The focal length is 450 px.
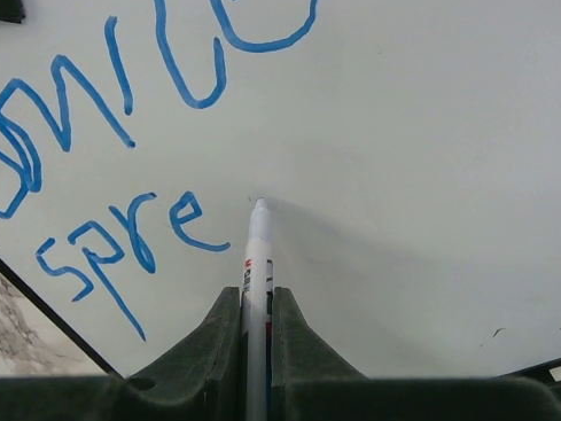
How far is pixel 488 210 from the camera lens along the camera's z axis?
191 mm

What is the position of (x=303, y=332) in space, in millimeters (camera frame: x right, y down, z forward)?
(5, 27, 100)

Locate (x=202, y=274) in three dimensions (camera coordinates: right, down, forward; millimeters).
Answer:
(-37, 30, 212)

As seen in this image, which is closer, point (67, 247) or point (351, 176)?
point (351, 176)

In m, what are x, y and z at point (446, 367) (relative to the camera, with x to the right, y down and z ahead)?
(0.090, 0.085, 0.237)

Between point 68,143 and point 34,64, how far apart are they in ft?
0.102

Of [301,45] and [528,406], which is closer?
[528,406]

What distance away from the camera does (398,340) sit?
9.00 inches

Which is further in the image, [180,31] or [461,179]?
[461,179]

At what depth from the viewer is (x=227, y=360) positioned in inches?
3.28

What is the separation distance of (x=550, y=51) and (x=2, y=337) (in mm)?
445

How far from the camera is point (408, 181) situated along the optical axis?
0.186 meters

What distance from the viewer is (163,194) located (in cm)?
19.2

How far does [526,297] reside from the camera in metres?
0.214

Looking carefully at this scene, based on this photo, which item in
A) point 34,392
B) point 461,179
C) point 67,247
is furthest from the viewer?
point 67,247

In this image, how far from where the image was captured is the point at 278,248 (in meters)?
0.202

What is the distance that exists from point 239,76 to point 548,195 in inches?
5.34

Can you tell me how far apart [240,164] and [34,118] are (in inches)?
3.23

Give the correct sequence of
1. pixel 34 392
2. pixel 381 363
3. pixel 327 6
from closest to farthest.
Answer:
pixel 34 392 → pixel 327 6 → pixel 381 363

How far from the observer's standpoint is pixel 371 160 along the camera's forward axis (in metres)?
0.181

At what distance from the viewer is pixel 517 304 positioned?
216 millimetres

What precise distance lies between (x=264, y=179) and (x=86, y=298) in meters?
0.112

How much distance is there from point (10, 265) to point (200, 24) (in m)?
0.145
